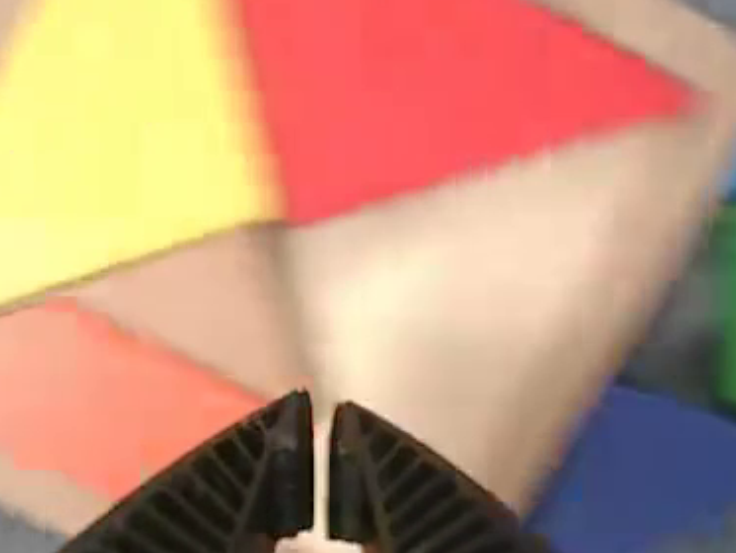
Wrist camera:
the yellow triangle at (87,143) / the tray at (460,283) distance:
0.066 m.
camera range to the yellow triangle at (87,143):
0.141 m.
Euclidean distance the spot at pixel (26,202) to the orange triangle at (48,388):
0.030 m.
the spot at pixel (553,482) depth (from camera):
0.159 m.
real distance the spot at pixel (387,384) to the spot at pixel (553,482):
0.034 m.
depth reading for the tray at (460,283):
0.156 m.
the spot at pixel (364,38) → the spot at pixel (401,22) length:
0.006 m.
